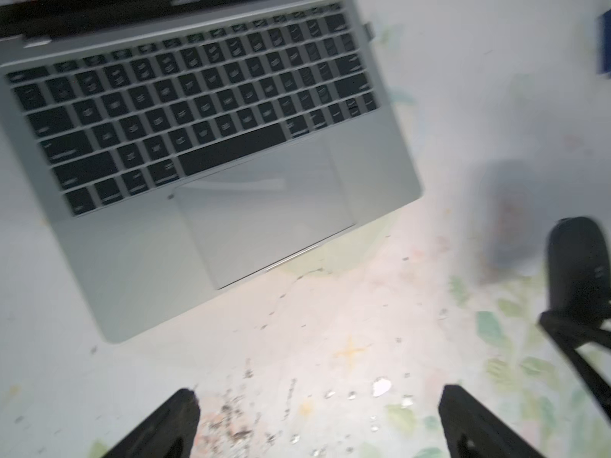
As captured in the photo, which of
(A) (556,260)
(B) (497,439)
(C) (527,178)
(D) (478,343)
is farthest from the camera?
(C) (527,178)

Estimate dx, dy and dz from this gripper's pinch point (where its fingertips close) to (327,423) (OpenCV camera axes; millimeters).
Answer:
(16, 118, 143)

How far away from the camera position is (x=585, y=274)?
0.624 feet

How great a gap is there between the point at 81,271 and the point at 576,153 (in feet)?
1.859

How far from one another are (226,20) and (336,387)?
32.7 cm

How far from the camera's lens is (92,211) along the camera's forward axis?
210 mm

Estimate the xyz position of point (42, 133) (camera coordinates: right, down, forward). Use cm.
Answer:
(-19.4, -6.6, 20.6)

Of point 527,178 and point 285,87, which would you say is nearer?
point 285,87

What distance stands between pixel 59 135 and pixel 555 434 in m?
0.595

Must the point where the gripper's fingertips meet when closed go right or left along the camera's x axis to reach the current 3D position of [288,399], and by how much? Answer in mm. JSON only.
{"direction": "left", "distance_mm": 21}

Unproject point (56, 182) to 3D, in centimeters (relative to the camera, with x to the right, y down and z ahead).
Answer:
(-18.6, -3.3, 20.6)

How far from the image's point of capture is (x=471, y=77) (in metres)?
0.301

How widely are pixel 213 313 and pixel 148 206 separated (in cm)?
9.8

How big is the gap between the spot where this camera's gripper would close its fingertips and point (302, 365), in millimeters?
154

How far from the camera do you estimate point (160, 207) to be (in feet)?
0.722

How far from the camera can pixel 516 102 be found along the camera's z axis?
314 mm

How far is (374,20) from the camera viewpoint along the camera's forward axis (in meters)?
0.278

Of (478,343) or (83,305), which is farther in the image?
(478,343)

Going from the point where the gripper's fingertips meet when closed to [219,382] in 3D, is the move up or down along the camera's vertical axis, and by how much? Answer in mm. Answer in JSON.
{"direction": "down", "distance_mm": 68}

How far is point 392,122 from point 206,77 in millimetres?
179

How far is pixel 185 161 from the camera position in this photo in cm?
22.3

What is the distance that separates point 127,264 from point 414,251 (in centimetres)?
26.3

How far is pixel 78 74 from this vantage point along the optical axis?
21.4cm

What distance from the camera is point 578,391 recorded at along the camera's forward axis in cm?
30.5

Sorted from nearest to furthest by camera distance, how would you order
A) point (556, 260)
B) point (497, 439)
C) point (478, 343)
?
point (497, 439)
point (556, 260)
point (478, 343)

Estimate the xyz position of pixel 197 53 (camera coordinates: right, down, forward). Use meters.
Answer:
(-0.091, -0.138, 0.233)

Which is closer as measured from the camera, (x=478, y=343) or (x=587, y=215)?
(x=478, y=343)
